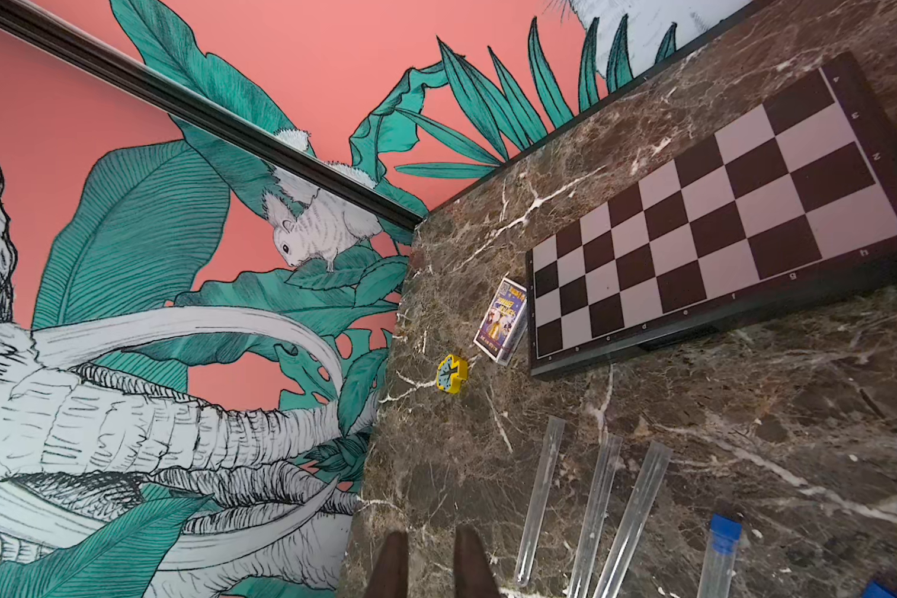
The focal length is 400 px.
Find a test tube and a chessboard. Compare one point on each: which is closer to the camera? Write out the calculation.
Test tube: at (555, 427), depth ≈ 39.0 cm
Chessboard: at (792, 215), depth ≈ 25.6 cm
Comparison: 25.6 < 39.0
Closer: chessboard
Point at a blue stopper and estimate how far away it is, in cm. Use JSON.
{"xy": [725, 528], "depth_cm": 25.4}
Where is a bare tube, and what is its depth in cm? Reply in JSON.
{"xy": [630, 528], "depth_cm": 30.6}
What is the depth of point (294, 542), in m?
0.693
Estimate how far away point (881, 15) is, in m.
0.271
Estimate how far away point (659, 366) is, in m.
0.331
